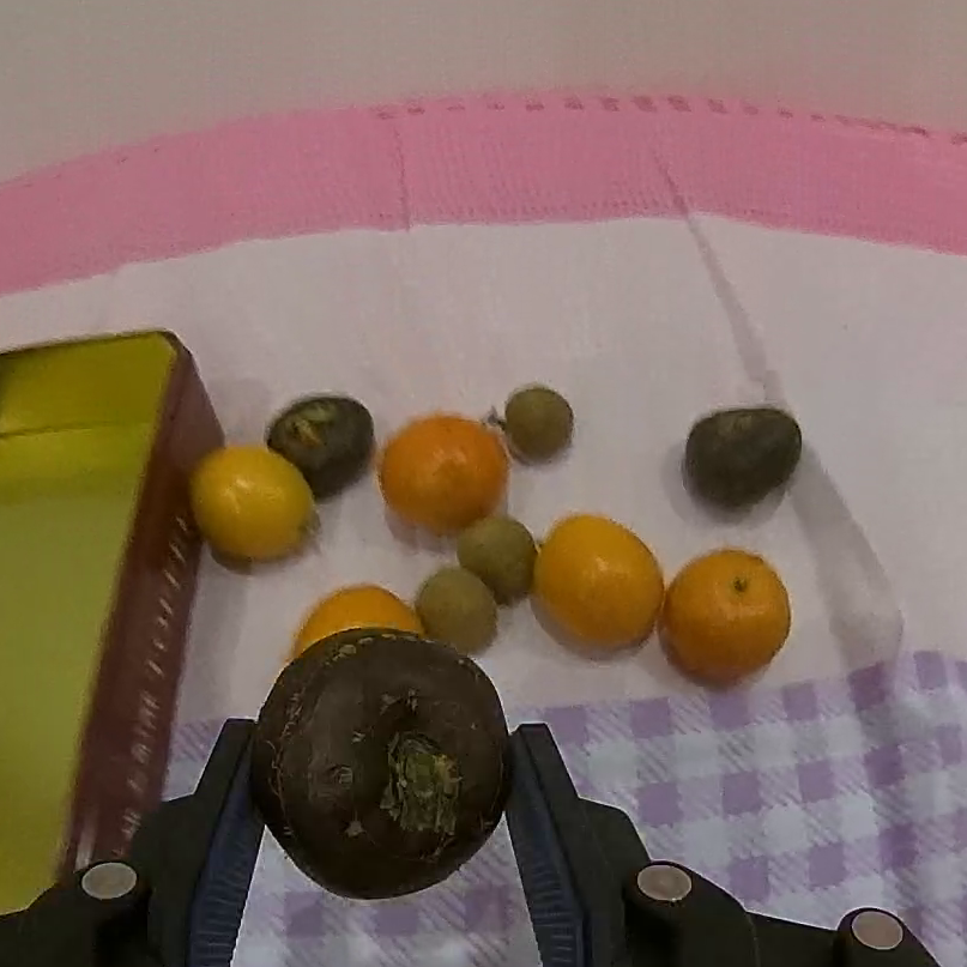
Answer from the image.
Operator: If this photo is mirrored horizontally, which side of the orange near (729,610) will the brown round fruit near (382,730) be on, right or left?
1. right
2. left
Robot: 1
Operator: If the rule is 'grab the orange near (729,610) unless it is closer to the camera than the brown round fruit near (382,730)', should the orange near (729,610) be grabbed?
1. no
2. yes
Robot: 2
Operator: If I nudge the orange near (729,610) away from the brown round fruit near (382,730), which way does it travel in the photo, left or right?
1. left
2. right
Robot: 2
Operator: With one ping from a sonar on the camera, would it pick up the echo off the brown round fruit near (382,730) before the one off the orange near (729,610)?
1. no
2. yes
Robot: 2
